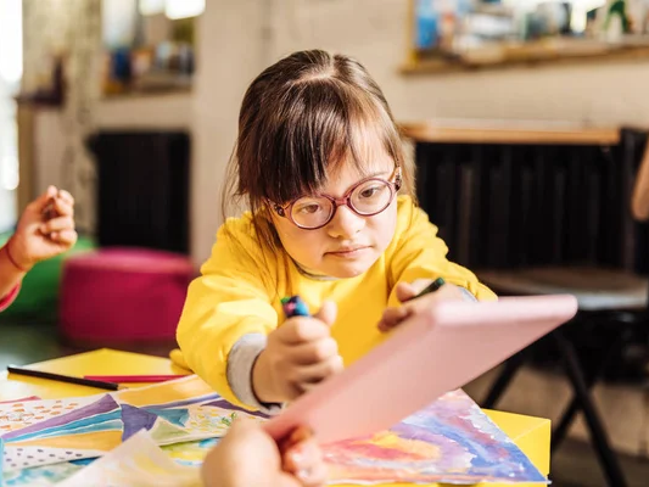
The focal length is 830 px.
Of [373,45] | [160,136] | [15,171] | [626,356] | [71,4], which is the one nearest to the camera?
[626,356]

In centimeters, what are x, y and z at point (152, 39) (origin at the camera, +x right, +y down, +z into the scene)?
(-90, -106, 432)

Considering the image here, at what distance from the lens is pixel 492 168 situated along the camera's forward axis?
1.97 meters

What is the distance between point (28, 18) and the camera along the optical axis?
5.23 metres

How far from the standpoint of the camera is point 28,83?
5.35 metres

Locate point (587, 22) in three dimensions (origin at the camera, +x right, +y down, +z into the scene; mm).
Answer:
(698, -587, 2202)

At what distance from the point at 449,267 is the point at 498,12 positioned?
1.72 meters

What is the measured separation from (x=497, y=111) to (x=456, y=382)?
73.6 inches

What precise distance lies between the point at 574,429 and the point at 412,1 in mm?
1370

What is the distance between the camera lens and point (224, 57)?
3509 millimetres

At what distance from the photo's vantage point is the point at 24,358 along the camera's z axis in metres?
2.82

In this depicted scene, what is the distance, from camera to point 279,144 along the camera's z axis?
77 centimetres

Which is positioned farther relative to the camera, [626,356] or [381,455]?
[626,356]

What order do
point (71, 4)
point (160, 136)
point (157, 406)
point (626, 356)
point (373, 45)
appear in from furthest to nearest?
point (71, 4)
point (160, 136)
point (373, 45)
point (626, 356)
point (157, 406)

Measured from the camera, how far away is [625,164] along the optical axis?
6.32ft

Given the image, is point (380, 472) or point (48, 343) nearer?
point (380, 472)

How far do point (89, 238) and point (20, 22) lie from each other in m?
2.05

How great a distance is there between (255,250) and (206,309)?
13 centimetres

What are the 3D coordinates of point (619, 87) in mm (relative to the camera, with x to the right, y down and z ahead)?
(745, -396, 2096)

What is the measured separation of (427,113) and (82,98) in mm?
2871

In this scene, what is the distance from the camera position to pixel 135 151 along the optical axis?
13.4ft

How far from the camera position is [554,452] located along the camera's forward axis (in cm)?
199

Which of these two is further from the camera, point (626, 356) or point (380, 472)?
point (626, 356)
